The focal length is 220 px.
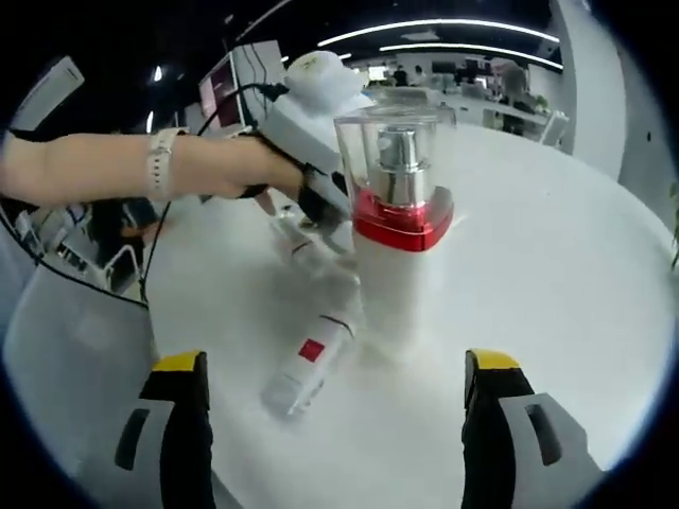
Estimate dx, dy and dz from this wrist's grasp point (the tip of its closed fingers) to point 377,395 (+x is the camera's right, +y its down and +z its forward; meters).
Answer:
(0.019, 0.048, 0.015)

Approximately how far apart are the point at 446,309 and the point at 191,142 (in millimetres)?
243

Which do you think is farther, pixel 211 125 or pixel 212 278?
pixel 211 125

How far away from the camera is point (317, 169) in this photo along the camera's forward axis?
145 millimetres

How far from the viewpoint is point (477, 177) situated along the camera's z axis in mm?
355

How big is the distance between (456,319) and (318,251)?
0.174m

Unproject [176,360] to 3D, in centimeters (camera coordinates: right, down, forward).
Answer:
(-7.5, 4.9, 7.8)

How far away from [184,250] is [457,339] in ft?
1.448

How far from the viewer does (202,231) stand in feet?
1.283

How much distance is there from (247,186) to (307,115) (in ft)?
0.220

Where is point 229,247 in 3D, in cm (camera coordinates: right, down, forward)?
(-16.7, -1.3, 32.6)

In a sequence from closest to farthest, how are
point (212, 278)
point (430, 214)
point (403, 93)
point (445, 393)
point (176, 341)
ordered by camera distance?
point (430, 214)
point (445, 393)
point (176, 341)
point (212, 278)
point (403, 93)

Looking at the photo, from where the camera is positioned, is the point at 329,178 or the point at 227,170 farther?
the point at 329,178

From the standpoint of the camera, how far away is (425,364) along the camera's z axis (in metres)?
0.152

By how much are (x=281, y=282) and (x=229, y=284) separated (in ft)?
0.246

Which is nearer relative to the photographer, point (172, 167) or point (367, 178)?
point (367, 178)

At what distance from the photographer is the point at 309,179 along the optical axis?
0.482 feet

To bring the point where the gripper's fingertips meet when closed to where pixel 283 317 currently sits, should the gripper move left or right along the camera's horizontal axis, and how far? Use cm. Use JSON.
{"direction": "left", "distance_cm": 6.3}

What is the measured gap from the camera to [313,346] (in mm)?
153

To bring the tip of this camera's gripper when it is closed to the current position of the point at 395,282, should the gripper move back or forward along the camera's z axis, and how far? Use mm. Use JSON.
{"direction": "back", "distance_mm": 32}

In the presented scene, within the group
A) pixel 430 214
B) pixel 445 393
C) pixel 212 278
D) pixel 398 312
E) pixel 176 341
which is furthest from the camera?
pixel 212 278

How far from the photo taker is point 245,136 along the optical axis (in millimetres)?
133

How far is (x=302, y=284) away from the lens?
240mm

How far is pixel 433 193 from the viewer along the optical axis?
3.06 inches

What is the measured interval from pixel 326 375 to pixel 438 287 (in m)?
0.132

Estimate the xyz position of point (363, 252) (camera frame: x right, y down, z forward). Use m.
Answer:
(0.012, -0.001, 0.098)

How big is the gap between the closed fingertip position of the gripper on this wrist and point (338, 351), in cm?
5.5
